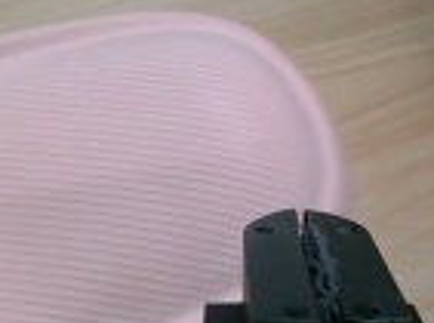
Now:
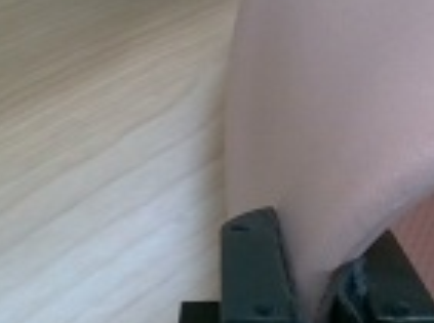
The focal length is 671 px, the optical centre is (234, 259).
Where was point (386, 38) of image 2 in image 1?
out of view
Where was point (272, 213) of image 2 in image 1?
moved
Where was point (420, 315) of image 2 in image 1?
on the gripper
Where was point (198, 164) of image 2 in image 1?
out of view
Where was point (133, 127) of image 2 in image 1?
out of view
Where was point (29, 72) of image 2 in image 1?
out of view
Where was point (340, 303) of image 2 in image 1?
on the gripper
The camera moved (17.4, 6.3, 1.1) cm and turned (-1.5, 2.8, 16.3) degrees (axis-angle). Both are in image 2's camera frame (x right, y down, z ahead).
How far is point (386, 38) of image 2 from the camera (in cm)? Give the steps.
Match in image 1: out of view, so can't triangulate
Estimated depth ≈ 8.9 cm
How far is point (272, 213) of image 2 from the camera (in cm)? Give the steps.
Match in image 1: it moved, so can't triangulate
Estimated depth ≈ 10.6 cm
